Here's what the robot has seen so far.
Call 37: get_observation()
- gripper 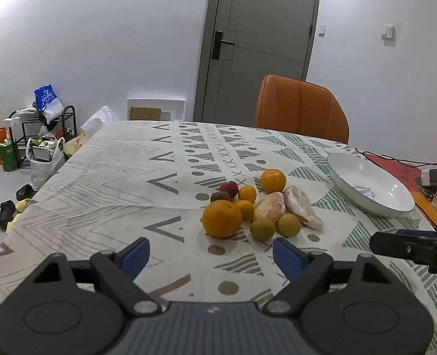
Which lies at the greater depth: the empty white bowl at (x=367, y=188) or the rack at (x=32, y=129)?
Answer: The rack.
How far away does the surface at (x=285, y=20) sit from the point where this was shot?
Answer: 1.42 m.
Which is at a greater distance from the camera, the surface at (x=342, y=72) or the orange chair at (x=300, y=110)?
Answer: The surface at (x=342, y=72).
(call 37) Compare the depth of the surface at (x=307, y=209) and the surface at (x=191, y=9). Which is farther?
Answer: The surface at (x=191, y=9).
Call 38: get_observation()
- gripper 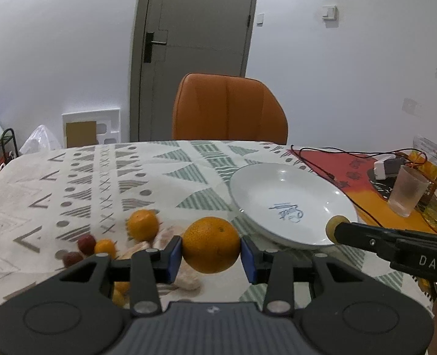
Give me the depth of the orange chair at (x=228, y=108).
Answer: 0.82 m.
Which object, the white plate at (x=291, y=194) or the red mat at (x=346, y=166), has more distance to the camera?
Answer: The red mat.
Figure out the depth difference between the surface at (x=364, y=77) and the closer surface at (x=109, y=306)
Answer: 0.70 m.
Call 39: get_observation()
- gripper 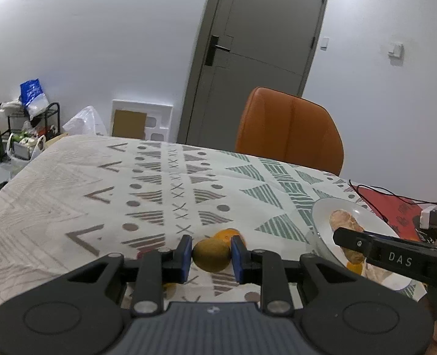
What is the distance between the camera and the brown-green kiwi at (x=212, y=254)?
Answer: 0.13 m.
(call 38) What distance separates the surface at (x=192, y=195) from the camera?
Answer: 0.33 m.
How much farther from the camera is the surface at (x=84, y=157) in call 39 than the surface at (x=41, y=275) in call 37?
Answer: 0.29 m.
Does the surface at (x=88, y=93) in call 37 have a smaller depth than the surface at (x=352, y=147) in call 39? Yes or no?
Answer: No.
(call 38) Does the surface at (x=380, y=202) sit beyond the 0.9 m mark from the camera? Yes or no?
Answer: No.
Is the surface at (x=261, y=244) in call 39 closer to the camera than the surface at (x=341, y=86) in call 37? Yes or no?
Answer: Yes.
